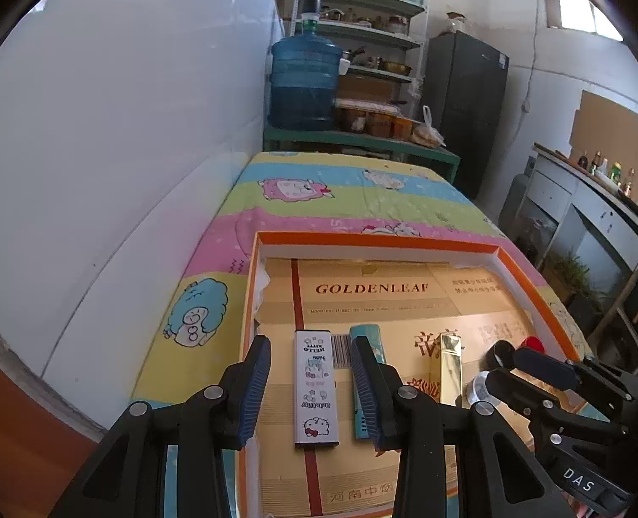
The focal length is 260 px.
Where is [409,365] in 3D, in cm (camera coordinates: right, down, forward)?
(6.8, 7.7, 17.2)

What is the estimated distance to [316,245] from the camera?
0.837 feet

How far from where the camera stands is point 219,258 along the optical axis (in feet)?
0.84

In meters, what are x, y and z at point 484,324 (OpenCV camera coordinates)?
(0.159, 0.060, 0.208)

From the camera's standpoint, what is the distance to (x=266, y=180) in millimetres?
452

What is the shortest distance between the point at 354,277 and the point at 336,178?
0.30 meters

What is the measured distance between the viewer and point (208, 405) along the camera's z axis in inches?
2.57

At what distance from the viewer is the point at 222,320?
0.625 feet

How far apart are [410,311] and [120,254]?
0.23 meters

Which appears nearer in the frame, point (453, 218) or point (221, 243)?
point (221, 243)

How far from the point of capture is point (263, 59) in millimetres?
624

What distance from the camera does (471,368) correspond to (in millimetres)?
171

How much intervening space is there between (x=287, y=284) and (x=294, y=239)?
1.79 inches

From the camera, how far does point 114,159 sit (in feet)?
0.38

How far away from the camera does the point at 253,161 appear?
565mm

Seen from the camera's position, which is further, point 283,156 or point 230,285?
point 283,156

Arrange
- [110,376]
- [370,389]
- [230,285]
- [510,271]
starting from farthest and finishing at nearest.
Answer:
[510,271], [230,285], [110,376], [370,389]

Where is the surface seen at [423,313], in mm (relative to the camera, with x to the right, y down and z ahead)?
(93, 47, 215)

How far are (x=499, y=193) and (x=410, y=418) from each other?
2471 millimetres

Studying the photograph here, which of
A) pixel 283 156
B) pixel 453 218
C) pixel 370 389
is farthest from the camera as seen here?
pixel 283 156

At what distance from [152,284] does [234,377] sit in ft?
0.47

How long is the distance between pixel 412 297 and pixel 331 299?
0.258 ft

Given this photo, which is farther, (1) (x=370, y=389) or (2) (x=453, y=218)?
(2) (x=453, y=218)
